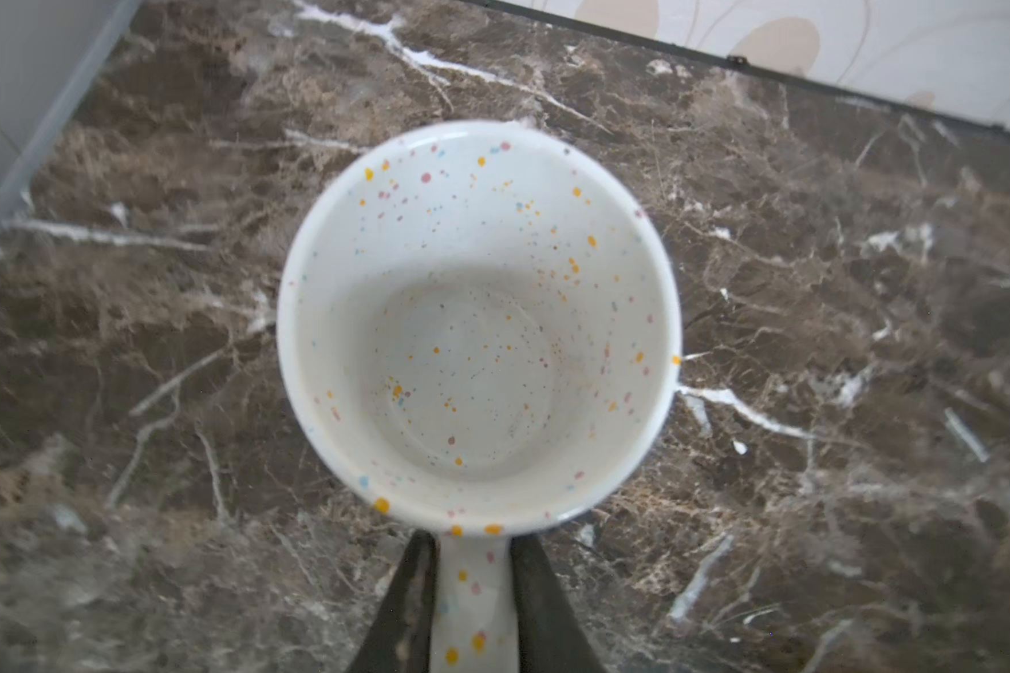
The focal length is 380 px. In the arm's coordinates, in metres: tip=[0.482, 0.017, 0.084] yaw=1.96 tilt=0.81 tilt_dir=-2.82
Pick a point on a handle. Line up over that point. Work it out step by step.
Handle: pixel (475, 625)
Spot straight below the gripper: (469, 556)
Gap right in the image ≈ 0.000 m
Gap up in the image ≈ -0.010 m
Image right, in the arm's axes = (cos(yaw), sin(yaw)) = (cos(1.96), sin(1.96)) = (-0.379, 0.925)
Image up, in the arm's axes = (-sin(yaw), cos(yaw)) = (-0.925, -0.379)
Move = gap right · image right + gap up · image up = 0.000 · (-0.379, 0.925) + (-0.010) · (-0.925, -0.379) = (0.009, 0.004) m
Goal = tip + move = (0.482, 0.017) + (0.009, 0.004) = (0.491, 0.021) m
Distance to move = √(0.009² + 0.004²) = 0.010 m
Lined up before the move (within 0.02 m)? 0.010 < 0.02, so yes
